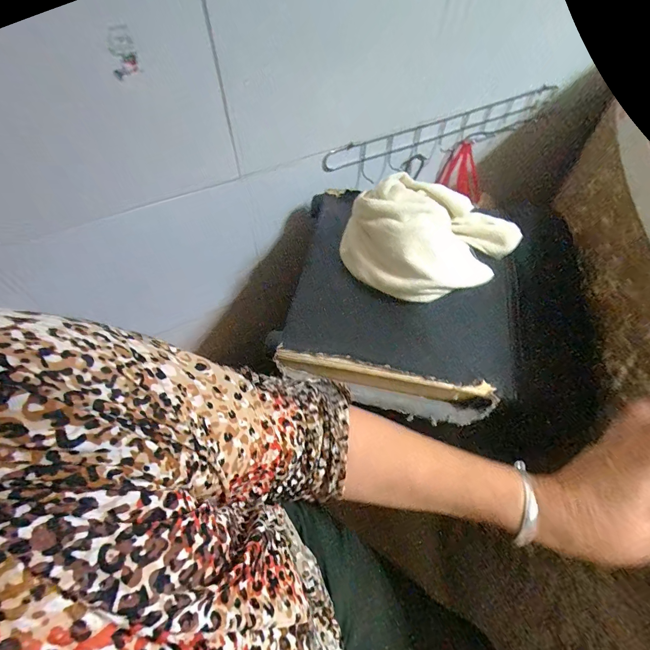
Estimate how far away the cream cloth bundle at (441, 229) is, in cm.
42.3
